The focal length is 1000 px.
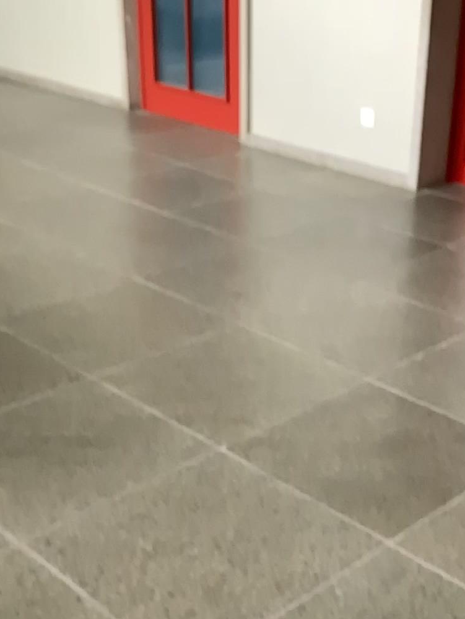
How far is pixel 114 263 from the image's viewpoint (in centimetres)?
449

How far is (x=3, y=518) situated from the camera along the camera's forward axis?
2.71 metres

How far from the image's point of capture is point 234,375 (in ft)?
11.4

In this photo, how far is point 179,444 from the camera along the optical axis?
3.05m

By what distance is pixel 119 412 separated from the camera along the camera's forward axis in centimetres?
323

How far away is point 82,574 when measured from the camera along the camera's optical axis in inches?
98.1

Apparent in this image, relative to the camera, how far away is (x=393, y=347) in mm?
3683

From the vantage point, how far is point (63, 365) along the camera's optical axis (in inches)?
139

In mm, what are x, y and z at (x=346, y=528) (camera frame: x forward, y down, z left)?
(2648, 587, -305)

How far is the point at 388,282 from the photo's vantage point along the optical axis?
431cm
